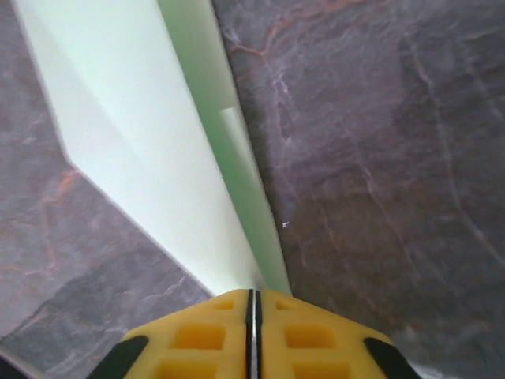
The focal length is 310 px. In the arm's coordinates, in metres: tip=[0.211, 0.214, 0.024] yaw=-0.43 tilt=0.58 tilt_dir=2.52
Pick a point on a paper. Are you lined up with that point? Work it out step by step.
Paper: pixel (134, 114)
Spot straight below the gripper: (271, 287)
Offset right in the picture ~ -0.057 m
Offset up in the picture ~ 0.052 m
Picture right, in the arm's axes = (cos(yaw), sin(yaw)) = (cos(-0.43), sin(-0.43)) = (0.909, -0.417)
Picture up, in the arm's axes = (-sin(yaw), cos(yaw)) = (0.417, 0.909)
Move = offset right * picture right + offset up * picture up = -0.057 * (0.909, -0.417) + 0.052 * (0.417, 0.909) = (-0.030, 0.071) m
Goal = tip + move = (0.211, 0.214) + (-0.030, 0.071) = (0.181, 0.285) m
Distance to move = sqrt((-0.030)**2 + 0.071**2) = 0.077 m
Lined up (within 0.02 m)? 0.077 >= 0.02, so no
